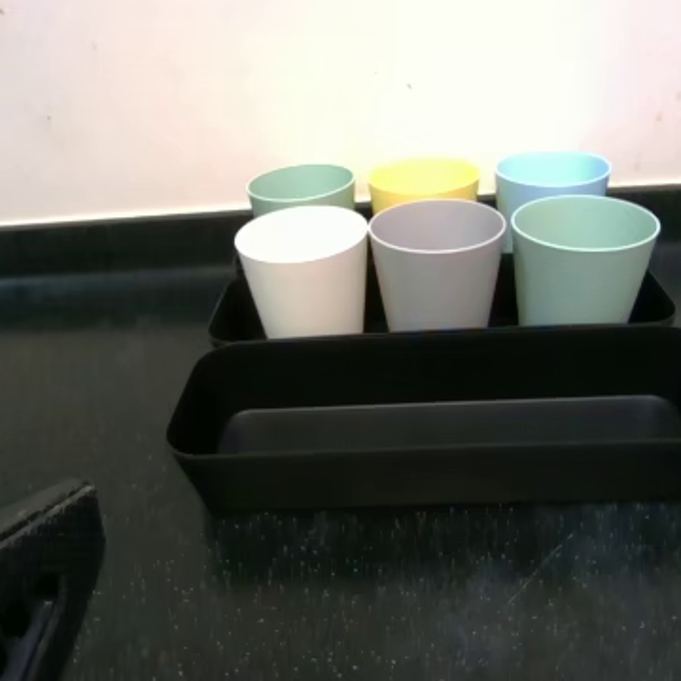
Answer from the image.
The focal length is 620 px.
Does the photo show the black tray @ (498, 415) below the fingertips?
no
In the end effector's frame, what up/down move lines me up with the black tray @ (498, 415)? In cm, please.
down: 10.9 cm
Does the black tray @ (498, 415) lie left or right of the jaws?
right
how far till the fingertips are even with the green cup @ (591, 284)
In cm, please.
23.0 cm
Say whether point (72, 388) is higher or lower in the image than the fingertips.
higher
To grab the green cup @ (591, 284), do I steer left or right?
right
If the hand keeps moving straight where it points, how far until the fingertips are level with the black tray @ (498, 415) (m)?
0.212 m
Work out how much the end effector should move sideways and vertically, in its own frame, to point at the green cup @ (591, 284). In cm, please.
right: 10.3 cm and down: 4.0 cm
